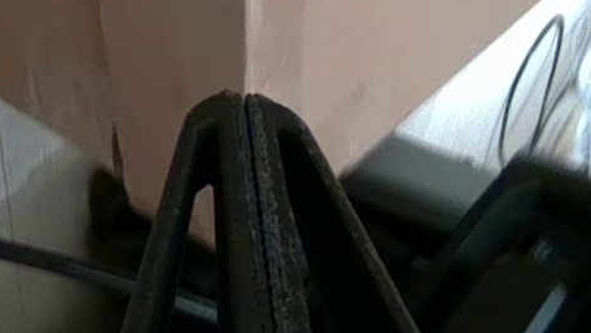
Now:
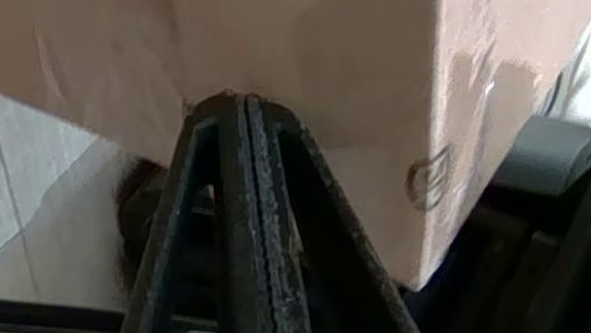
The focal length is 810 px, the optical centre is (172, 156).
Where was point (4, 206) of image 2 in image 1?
out of view
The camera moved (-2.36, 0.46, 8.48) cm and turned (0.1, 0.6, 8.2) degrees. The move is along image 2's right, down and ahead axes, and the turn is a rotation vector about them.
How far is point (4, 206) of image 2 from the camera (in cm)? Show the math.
Same point in image 1: out of view, so can't triangulate
Depth ≈ 32.7 cm
